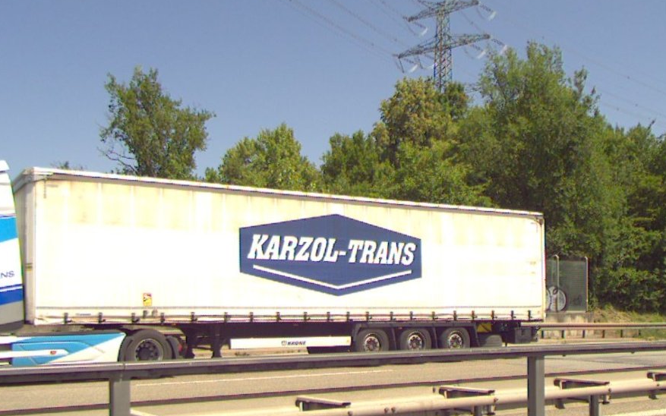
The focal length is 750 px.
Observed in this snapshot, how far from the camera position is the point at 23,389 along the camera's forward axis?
1154cm

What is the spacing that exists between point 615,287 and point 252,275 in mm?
33101

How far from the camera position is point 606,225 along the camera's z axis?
39352 mm

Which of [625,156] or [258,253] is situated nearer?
[258,253]

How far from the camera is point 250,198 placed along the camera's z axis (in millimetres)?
16422

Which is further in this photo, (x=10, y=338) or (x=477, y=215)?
(x=477, y=215)

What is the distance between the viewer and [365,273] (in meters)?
17.8

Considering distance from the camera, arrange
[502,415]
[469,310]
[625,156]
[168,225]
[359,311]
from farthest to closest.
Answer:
[625,156] > [469,310] > [359,311] > [168,225] > [502,415]

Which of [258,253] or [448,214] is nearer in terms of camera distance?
[258,253]

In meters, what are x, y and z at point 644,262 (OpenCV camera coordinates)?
(17.49, 2.98, 42.40)

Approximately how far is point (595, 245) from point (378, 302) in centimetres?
2786

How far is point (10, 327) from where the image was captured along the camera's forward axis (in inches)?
531

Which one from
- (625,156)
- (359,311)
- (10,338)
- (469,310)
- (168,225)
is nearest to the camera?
(10,338)

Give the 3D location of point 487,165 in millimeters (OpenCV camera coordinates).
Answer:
(8129, -2142, 40073)

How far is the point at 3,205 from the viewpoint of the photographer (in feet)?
45.1

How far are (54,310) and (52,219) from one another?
1.68 meters

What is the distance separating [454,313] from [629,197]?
2971 centimetres

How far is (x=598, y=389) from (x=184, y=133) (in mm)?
41193

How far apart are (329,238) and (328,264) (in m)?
0.59

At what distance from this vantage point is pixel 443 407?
19.7 feet

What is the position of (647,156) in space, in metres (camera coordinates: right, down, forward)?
(18.88, -2.95, 45.93)

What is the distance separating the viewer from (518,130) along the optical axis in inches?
1485

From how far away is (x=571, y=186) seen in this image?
38.2 metres
